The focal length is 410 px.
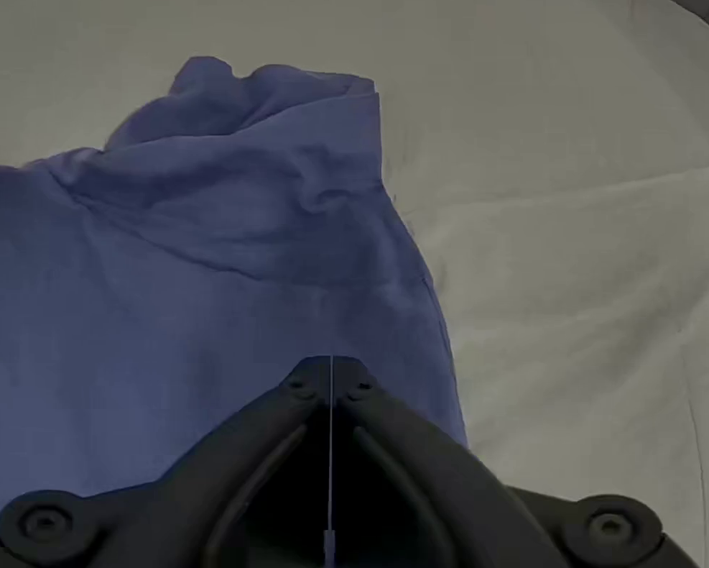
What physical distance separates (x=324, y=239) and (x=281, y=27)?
0.755 ft

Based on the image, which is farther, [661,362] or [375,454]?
[661,362]

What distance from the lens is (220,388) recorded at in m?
0.159

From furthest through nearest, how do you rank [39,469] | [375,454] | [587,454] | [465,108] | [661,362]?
[465,108] > [661,362] > [587,454] > [39,469] > [375,454]

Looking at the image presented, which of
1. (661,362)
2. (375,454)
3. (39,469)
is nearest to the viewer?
(375,454)

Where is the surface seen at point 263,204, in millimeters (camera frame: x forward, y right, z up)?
(186, -43, 36)

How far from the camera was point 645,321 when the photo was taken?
20.8 cm

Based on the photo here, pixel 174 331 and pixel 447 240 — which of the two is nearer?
pixel 174 331

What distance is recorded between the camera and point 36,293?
160mm

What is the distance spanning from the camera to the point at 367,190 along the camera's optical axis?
0.203m

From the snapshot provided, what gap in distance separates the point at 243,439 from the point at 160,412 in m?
0.098

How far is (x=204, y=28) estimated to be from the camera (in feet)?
0.939

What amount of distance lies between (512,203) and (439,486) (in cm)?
20.5

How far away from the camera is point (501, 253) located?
0.218 m

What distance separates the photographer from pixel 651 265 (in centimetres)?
22.6

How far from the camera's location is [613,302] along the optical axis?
0.212 m

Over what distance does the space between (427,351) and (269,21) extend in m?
0.305

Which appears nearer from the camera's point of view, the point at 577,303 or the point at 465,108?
the point at 577,303

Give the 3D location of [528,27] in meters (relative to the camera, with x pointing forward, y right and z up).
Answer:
(0.359, 0.198, 0.268)

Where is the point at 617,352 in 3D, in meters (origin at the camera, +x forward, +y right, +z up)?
(0.198, 0.143, -0.046)

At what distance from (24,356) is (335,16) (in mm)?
359

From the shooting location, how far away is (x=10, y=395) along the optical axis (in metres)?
0.140

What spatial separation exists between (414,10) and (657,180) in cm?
28.4
